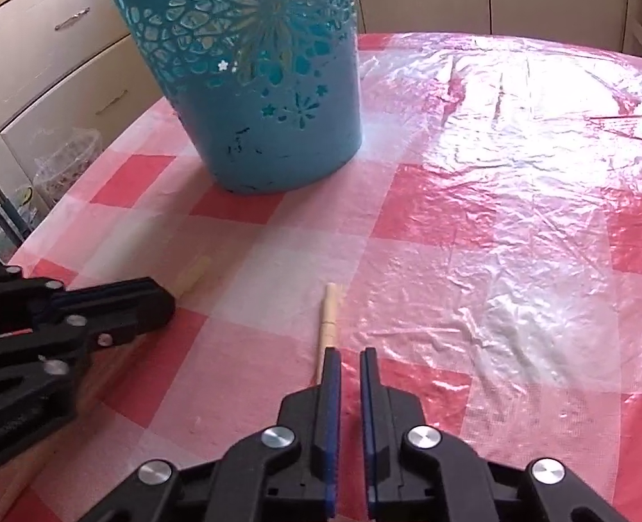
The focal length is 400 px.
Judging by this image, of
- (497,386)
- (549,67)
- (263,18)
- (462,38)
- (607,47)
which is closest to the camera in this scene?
(497,386)

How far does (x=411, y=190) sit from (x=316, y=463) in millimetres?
149

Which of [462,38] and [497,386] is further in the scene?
[462,38]

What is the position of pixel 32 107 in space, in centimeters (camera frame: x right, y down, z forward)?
(-86.5, -45.1, 87.0)

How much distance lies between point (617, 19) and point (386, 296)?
1068mm

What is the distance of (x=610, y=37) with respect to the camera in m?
0.69

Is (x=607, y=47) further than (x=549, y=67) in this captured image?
Yes

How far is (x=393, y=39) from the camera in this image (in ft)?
1.12

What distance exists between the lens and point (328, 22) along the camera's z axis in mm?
157

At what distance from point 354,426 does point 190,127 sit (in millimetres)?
165

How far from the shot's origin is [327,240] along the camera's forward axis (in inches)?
7.21

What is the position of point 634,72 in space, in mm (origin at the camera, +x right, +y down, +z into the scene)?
(265, -166, 229)

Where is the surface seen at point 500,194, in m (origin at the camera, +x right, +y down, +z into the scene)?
(0.087, -0.033, 0.177)

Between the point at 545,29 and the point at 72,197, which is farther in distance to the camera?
the point at 545,29

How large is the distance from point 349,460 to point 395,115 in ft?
0.69

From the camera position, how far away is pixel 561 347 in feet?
0.39

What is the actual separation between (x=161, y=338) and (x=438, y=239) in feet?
0.43

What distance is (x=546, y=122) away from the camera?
0.681 ft

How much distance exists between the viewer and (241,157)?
197 millimetres

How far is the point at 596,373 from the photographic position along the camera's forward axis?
0.357 ft

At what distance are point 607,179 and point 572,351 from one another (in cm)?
11.0

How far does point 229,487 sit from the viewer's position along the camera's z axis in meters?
0.06

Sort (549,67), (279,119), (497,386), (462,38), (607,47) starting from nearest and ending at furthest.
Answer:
1. (497,386)
2. (279,119)
3. (549,67)
4. (462,38)
5. (607,47)
